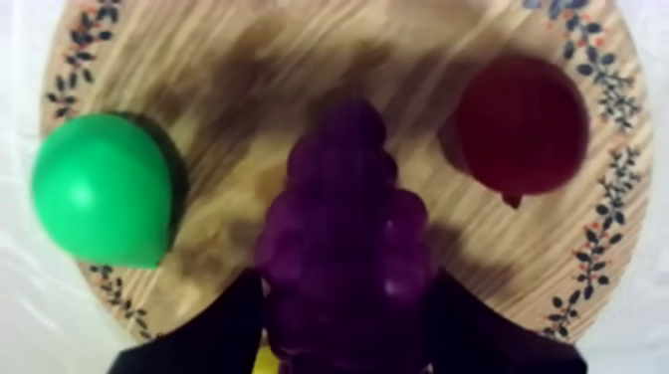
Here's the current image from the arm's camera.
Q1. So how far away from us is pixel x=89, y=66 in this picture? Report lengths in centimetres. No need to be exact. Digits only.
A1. 16

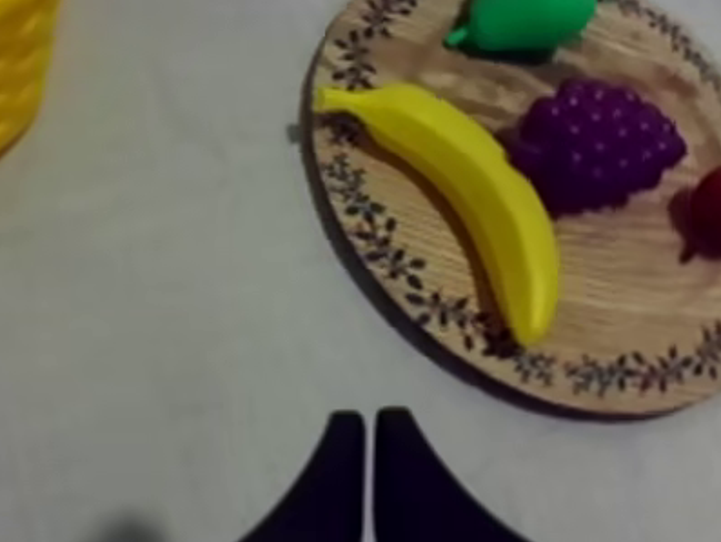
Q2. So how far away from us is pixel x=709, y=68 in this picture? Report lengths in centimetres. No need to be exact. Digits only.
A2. 45

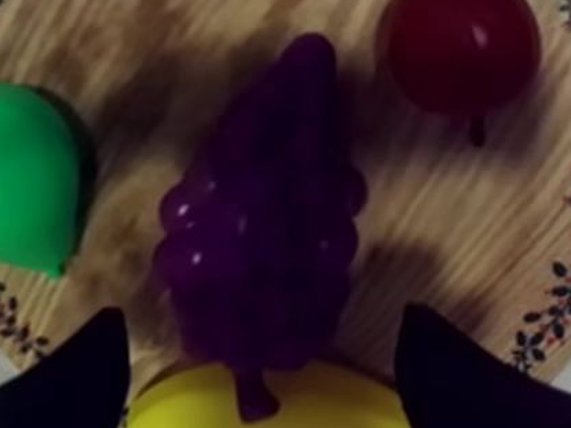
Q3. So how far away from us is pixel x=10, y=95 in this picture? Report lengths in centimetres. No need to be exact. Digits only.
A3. 17

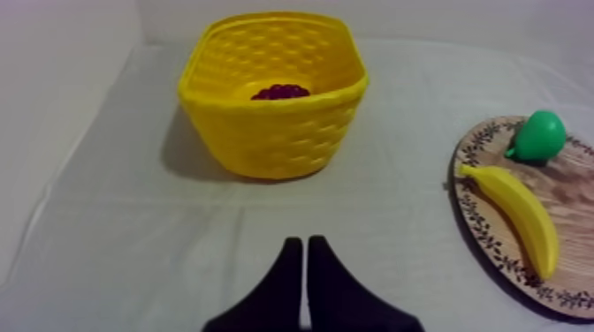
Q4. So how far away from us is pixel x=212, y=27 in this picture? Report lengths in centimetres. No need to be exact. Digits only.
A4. 43

